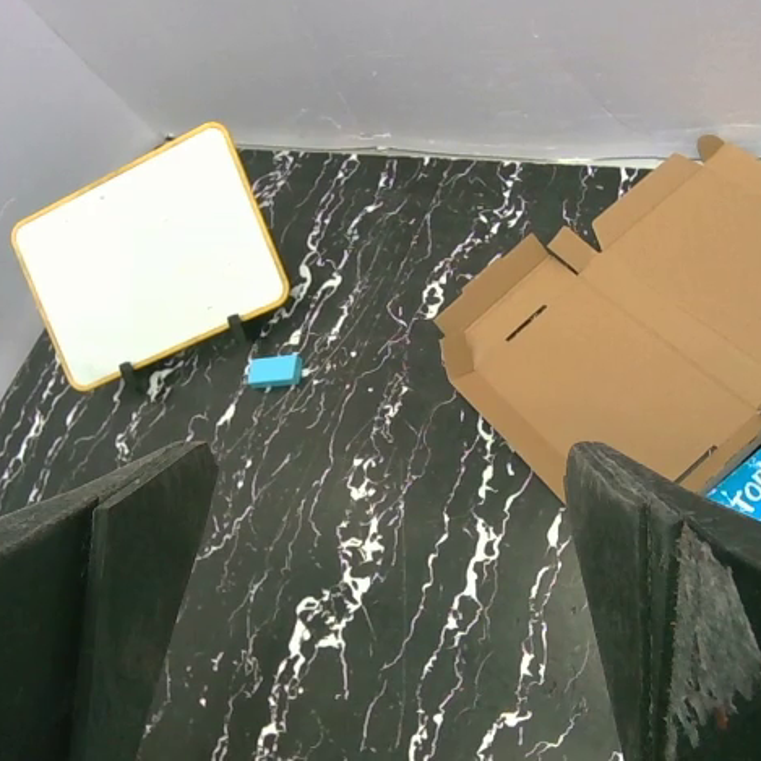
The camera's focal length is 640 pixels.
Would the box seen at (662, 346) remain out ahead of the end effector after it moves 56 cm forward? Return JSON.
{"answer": false}
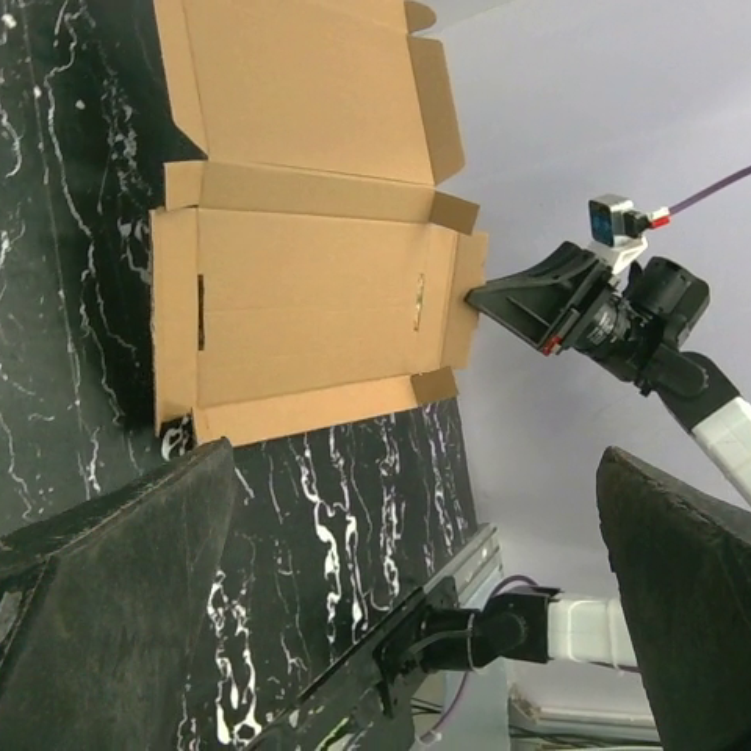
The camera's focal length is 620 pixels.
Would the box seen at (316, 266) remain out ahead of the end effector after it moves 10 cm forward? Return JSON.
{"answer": true}
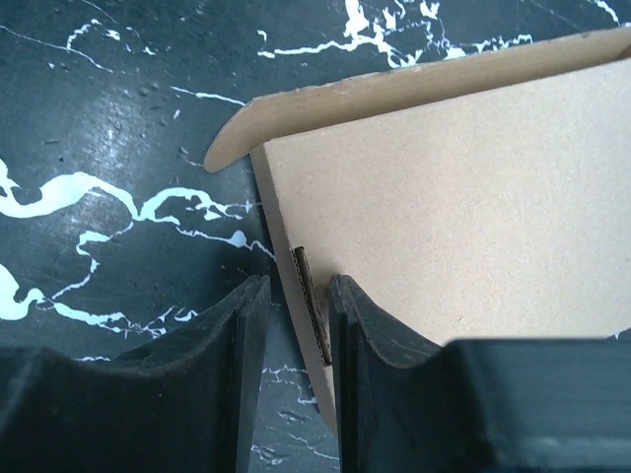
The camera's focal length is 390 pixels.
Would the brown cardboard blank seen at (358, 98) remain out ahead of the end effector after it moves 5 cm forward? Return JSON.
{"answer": true}
